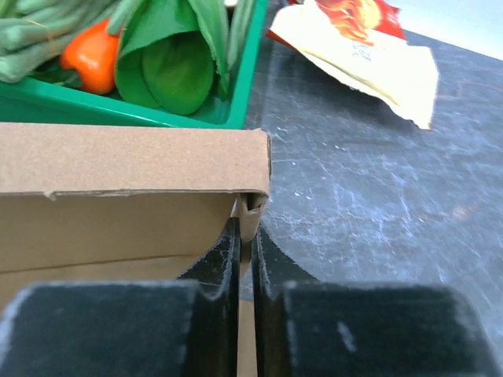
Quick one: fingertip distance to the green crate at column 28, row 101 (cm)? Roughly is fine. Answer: 16
